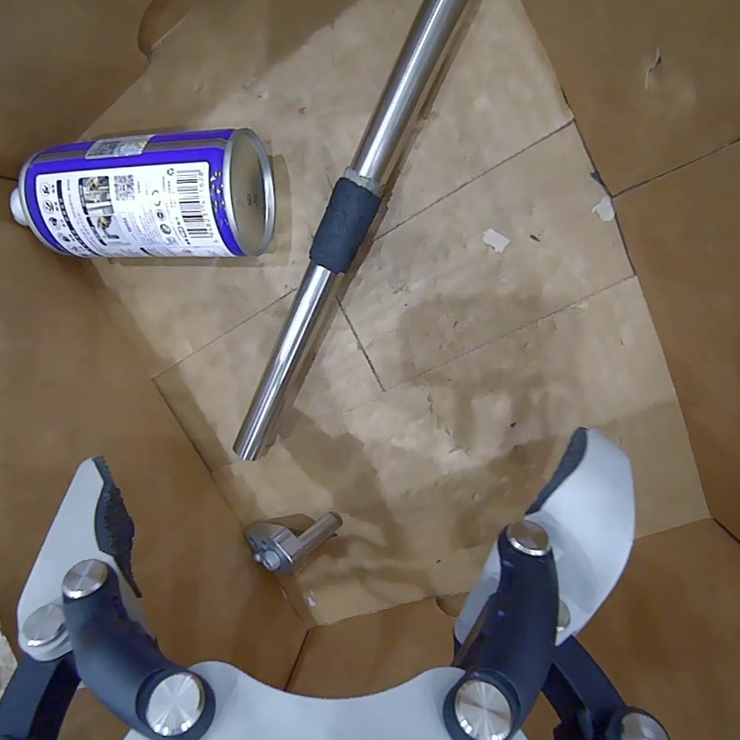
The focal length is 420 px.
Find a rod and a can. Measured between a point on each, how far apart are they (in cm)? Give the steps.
Rod: at (349, 207), depth ≈ 16.5 cm
Can: at (144, 192), depth ≈ 15.1 cm
Offset in the image plane ≈ 7.5 cm
Depth offset = 16.5 - 15.1 = 1.4 cm
Total distance = sqrt(offset in the image plane^2 + depth offset^2) = sqrt(7.5^2 + 1.4^2) = 7.6 cm
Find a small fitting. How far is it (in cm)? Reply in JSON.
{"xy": [289, 546], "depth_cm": 22.8}
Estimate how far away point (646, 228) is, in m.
0.135
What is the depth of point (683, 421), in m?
0.172
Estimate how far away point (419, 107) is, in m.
0.155
